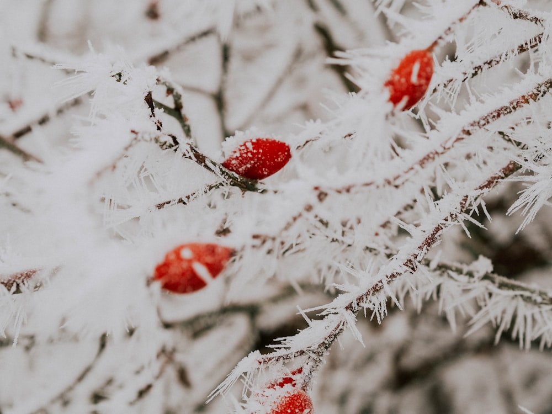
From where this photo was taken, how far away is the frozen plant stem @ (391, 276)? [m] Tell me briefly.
Roughly 0.135 metres.

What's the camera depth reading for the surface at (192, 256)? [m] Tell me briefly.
Close to 0.099 metres.

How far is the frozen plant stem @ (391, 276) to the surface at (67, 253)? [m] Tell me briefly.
Approximately 0.085 metres.

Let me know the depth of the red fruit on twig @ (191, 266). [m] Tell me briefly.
Approximately 0.098 metres.

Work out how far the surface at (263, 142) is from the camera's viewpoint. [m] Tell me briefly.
About 0.138 metres.

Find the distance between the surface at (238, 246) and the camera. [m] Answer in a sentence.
I'd estimate 0.103 metres.

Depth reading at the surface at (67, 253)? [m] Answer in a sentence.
It's 0.102 metres away.

